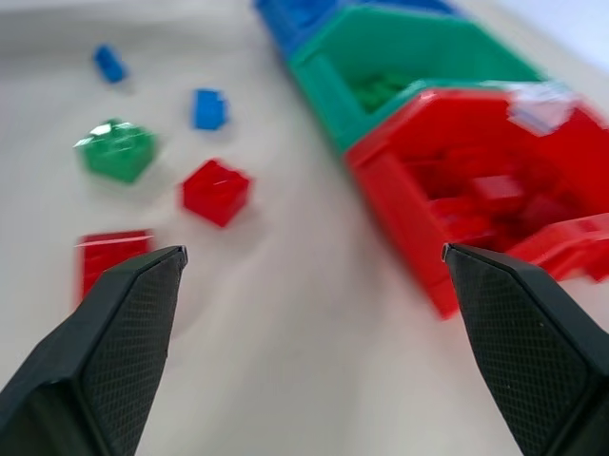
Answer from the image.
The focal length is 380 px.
how far away is the green block at [117, 151] from the camera in this shot
(in cm)

22.1 cm.

how far away is the red bin at [400, 190] from the camera in this shot
(in cm)

21.5 cm.

how far away is the spot at pixel [109, 235] from the camera in this shot
(in cm)

18.8 cm.

